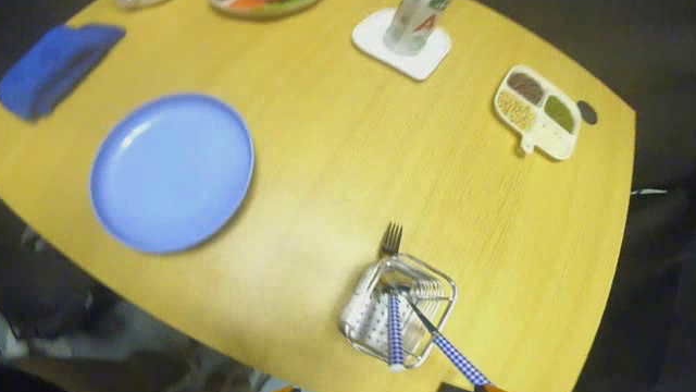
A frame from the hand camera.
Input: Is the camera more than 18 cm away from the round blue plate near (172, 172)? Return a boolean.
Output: True
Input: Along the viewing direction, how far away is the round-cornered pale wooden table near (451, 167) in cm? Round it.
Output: Around 44 cm.
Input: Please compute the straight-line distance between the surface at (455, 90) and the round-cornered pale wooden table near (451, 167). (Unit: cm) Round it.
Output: Around 14 cm.
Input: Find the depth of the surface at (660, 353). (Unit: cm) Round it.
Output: Around 38 cm.
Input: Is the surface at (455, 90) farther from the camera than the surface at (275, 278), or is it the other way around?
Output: The surface at (455, 90).
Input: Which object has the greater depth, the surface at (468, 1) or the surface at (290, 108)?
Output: The surface at (468, 1).
